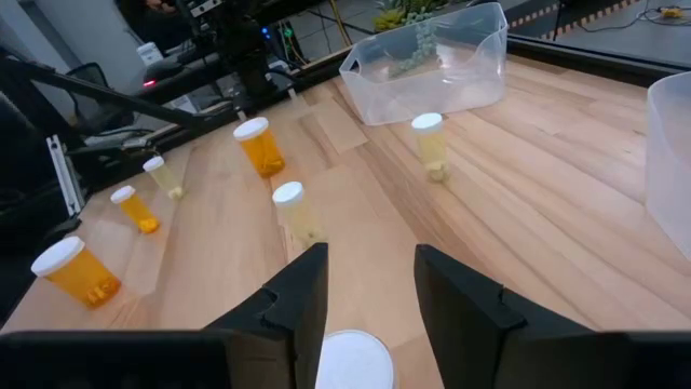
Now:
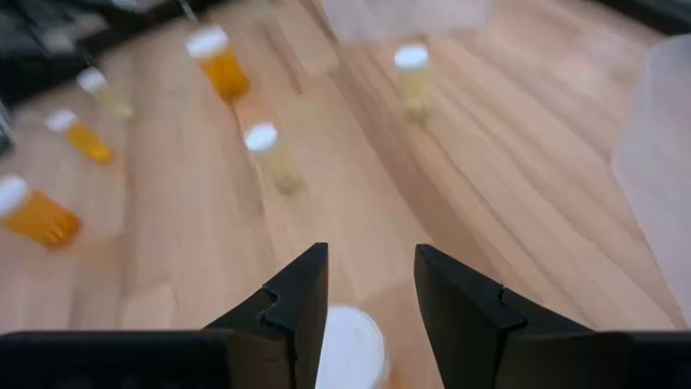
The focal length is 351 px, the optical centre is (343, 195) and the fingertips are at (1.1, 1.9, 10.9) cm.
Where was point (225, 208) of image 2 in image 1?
[251, 266]
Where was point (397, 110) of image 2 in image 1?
[419, 174]
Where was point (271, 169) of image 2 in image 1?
[296, 225]
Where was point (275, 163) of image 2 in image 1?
[301, 221]
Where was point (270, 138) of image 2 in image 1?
[295, 193]
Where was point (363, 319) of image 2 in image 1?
[372, 339]
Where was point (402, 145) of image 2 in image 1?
[423, 202]
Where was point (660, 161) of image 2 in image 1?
out of view
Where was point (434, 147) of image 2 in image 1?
[456, 203]
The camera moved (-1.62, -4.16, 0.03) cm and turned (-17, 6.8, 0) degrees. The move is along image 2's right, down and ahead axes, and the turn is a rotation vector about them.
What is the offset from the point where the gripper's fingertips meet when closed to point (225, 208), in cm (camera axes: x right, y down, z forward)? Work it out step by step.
In image 1: (251, 266)
Lens distortion: small
Without the rotation = (251, 266) rotated by (17, -6.8, 0) degrees = (206, 161)
Shift in y = 161 - 208 = -47 px
Pixels from centre = 161 - 195 = -34 px
Depth = (focal length × move down - pixels from centre × move ahead) / shift = (351 × (-4.16) - (-34) × 0.03) / (-47) = (-1460.16 - (-1.02)) / (-47) = -1459.14 / (-47) = 31.0 cm
Right of the camera = (x - centre x) × depth / focal length = (225 - 343) × 31.0 / 351 = -10.4 cm
Down from the camera = (y - centre y) × depth / focal length = (208 - 195) × 31.0 / 351 = 1.1 cm
Offset = (right, down, depth) - fingertips = (-10.4, 1.1, 31.0) - (1.1, 1.9, 10.9) = (-11.5, -0.8, 20.1) cm
Would the fingertips close on that exact spot? no
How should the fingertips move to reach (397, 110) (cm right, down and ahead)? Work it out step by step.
In image 1: (419, 174)
Lens distortion: small
Without the rotation = (419, 174) rotated by (17, -6.8, 0) degrees = (379, 66)
Shift in y = 66 - 110 = -44 px
Pixels from centre = 66 - 195 = -129 px
Depth = (focal length × move down - pixels from centre × move ahead) / shift = (351 × (-4.16) - (-129) × 0.03) / (-44) = (-1460.16 - (-3.87)) / (-44) = -1456.29 / (-44) = 33.1 cm
Right of the camera = (x - centre x) × depth / focal length = (397 - 343) × 33.1 / 351 = 5.1 cm
Down from the camera = (y - centre y) × depth / focal length = (110 - 195) × 33.1 / 351 = -8.0 cm
Offset = (right, down, depth) - fingertips = (5.1, -8.0, 33.1) - (1.1, 1.9, 10.9) = (4.0, -9.9, 22.2) cm
Would the fingertips close on that exact spot? no
